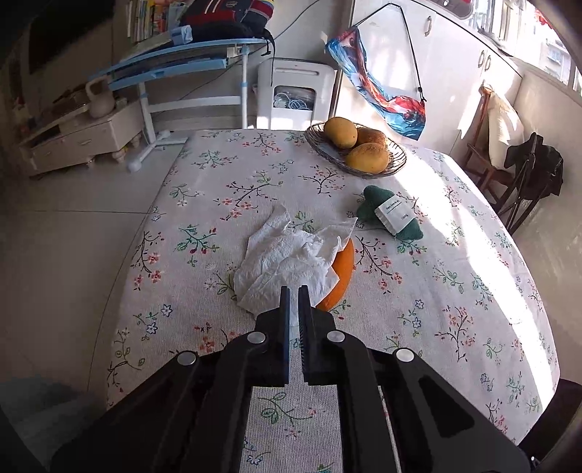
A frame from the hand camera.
### From the camera's point of view, which is nearer: the point at column 429, row 108 or the point at column 375, row 211?
The point at column 375, row 211

### how much deeper in the frame is the point at column 393, row 143 than the point at column 351, row 159
Report lengths in millimetres. No need to be exact. Don't use digits.
Forty millimetres

### How far is the point at column 426, row 198 from the point at column 429, row 108 (millimetres)? No need to be exact. Don't use digits.
One thousand thirty-eight millimetres

### Estimate the camera's range to the point at column 166, row 143. Report lengths in millimetres. No need to be exact. Don't use digits.
One thousand eighty-eight millimetres

### Report the depth value at the point at column 204, row 226. Report lengths in millimetres. No need to be exact. Don't use digits.
One hundred eighty-eight millimetres

### How far are the point at column 351, row 159 and the point at column 375, row 211 from each other (millimetres)? No need to be exact. Don't use digits.
Ninety-four millimetres

### The point at column 426, row 198 is how far from the camera (millimetres)? No need to be exact. Don't use digits.
Two hundred fifty-two millimetres

### I need the actual distance from the point at column 166, row 143 to the point at column 204, row 226, not the on-screen one. Report lengths in millimetres. No need to be exact. Don't use digits.
One thousand two hundred thirty-one millimetres

